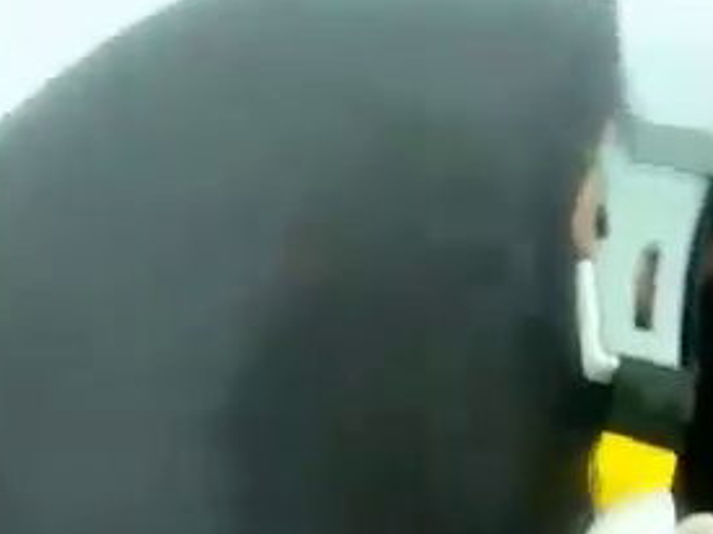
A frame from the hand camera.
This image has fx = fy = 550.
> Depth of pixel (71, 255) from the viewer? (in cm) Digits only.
25.4
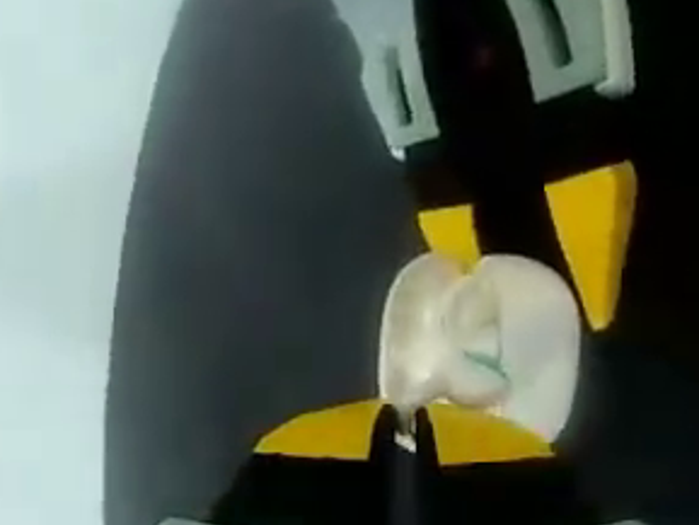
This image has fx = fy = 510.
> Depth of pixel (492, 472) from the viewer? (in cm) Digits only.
8.2
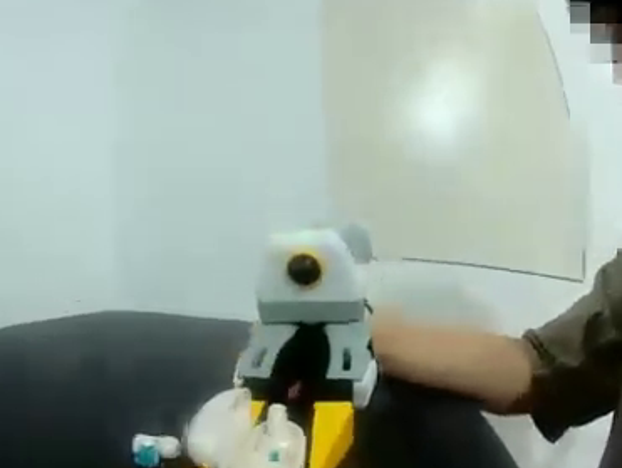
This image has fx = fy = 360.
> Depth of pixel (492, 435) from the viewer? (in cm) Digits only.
21.7
